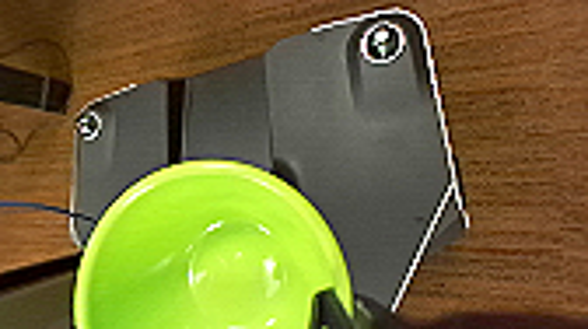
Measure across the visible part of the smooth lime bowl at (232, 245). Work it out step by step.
Real size ≈ 11.4 cm
Endpoints: (85, 245), (337, 245)
Apparent size = 337 - 85 = 252 px
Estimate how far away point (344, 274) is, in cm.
13.8
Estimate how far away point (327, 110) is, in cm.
43.9
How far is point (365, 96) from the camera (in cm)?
42.3
